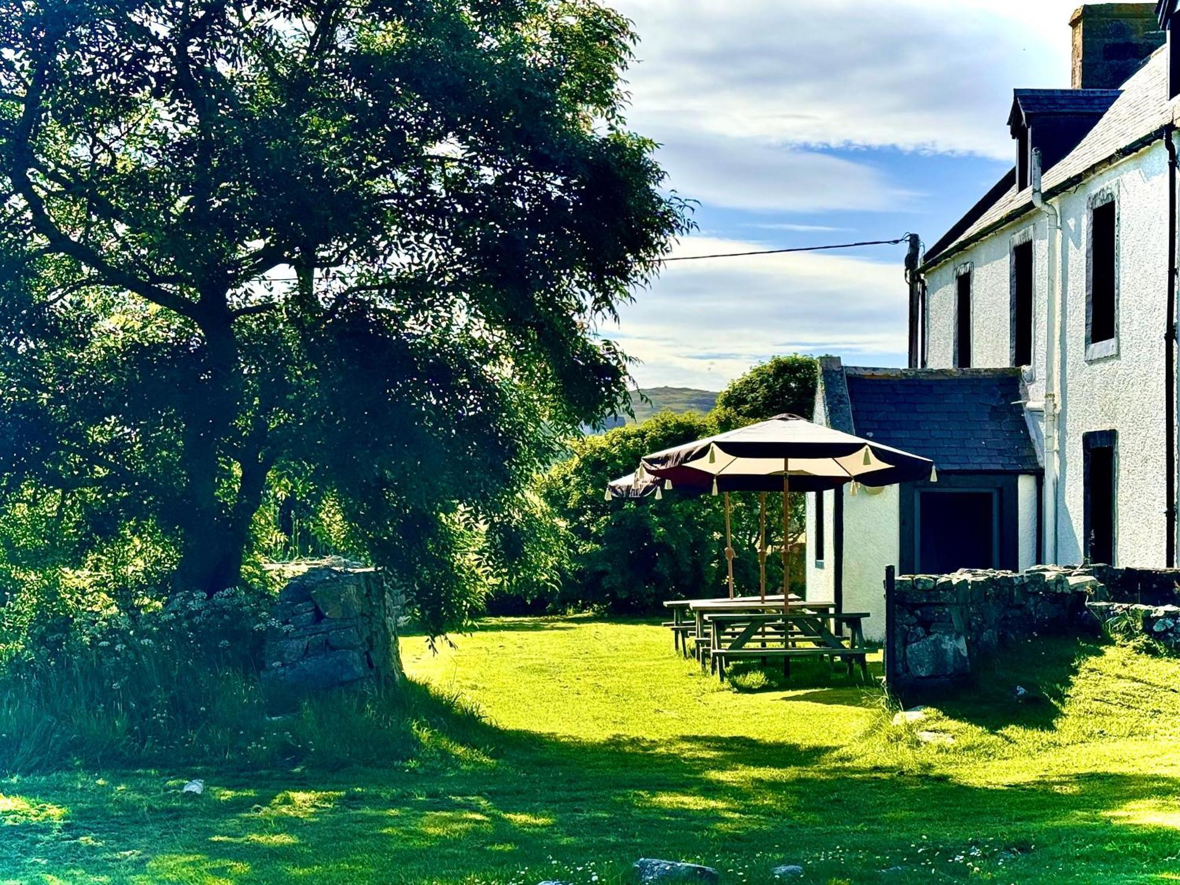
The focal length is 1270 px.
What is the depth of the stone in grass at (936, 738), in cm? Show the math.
Endpoints: (917, 736), (954, 739)
Real size ≈ 32.7 cm
Size in the image = √((954 - 917)² + (739 - 736)²) = 37 px
Depth = focal length · real size / size in the image = 1270 · 32.7 / 37 = 1122.4 cm
